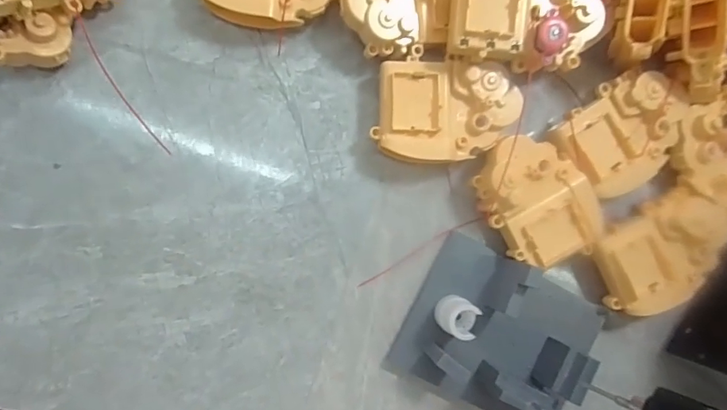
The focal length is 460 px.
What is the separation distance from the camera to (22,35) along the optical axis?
0.905 ft

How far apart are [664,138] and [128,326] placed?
409 millimetres

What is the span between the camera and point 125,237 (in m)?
0.312

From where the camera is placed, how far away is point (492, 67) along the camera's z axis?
0.318 meters

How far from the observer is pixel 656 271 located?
0.344 metres

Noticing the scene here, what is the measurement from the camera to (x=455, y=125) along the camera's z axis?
12.76 inches

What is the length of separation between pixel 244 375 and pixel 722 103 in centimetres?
41.0

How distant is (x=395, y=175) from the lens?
13.65 inches

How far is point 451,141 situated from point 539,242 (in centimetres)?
9.5

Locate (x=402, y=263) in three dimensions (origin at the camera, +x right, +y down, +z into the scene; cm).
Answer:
(2.9, 4.3, 34.6)

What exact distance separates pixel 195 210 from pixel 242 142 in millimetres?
58

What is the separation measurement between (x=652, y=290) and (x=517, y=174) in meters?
0.132

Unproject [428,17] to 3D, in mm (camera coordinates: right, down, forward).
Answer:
(45, -130, 323)

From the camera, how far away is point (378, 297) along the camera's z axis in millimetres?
343

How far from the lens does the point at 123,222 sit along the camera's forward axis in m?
0.311

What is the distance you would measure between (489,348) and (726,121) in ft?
0.805

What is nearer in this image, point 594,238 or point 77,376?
point 77,376

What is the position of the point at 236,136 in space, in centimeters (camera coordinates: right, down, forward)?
(-9.0, -4.9, 32.5)

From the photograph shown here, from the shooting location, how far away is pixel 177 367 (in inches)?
12.49

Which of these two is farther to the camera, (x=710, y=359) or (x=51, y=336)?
(x=710, y=359)

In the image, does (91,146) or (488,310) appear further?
(488,310)
